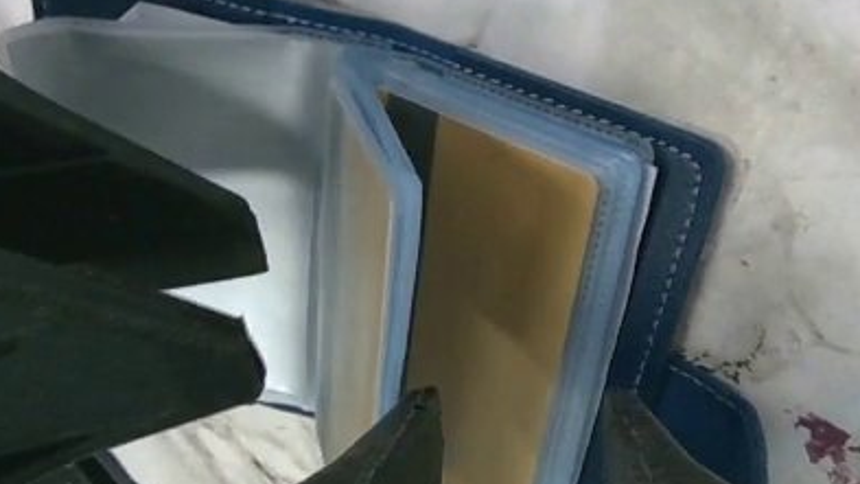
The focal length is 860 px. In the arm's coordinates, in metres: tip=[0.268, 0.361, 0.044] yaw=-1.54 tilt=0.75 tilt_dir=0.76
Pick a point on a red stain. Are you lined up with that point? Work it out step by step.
Red stain: pixel (826, 443)
Going straight down, the gripper lands at: (567, 375)
Error right in the picture ≈ 0.046 m
Error up in the picture ≈ -0.008 m
Picture right, in the arm's axes = (cos(yaw), sin(yaw)) = (cos(-1.54), sin(-1.54)) = (0.031, -1.000)
Picture up, in the arm's axes = (-sin(yaw), cos(yaw)) = (1.000, 0.031)
Move = error right × picture right + error up × picture up = 0.046 × (0.031, -1.000) + (-0.008) × (1.000, 0.031) = (-0.007, -0.046) m
Target = tip + move = (0.268, 0.361) + (-0.007, -0.046) = (0.261, 0.315) m
Distance to move = √((-0.007)² + (-0.046)²) = 0.047 m
Lined up (within 0.02 m)? 0.047 ≥ 0.02, so no
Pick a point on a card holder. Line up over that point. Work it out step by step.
Card holder: pixel (670, 233)
Going straight down, the gripper lands at: (567, 375)
Error right in the picture ≈ 0.017 m
Error up in the picture ≈ 0.028 m
Picture right, in the arm's axes = (cos(yaw), sin(yaw)) = (cos(-1.54), sin(-1.54)) = (0.031, -1.000)
Picture up, in the arm's axes = (-sin(yaw), cos(yaw)) = (1.000, 0.031)
Move = error right × picture right + error up × picture up = 0.017 × (0.031, -1.000) + 0.028 × (1.000, 0.031) = (0.029, -0.016) m
Target = tip + move = (0.268, 0.361) + (0.029, -0.016) = (0.297, 0.345) m
Distance to move = √(0.029² + (-0.016)²) = 0.033 m
Lined up before moving (within 0.02 m)? 0.033 ≥ 0.02, so no
